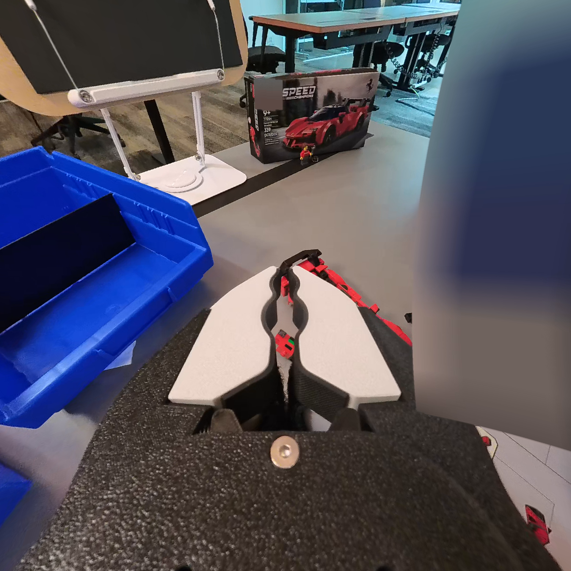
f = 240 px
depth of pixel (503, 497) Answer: 46 mm
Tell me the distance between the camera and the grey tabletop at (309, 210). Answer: 426 mm
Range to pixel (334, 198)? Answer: 453 mm
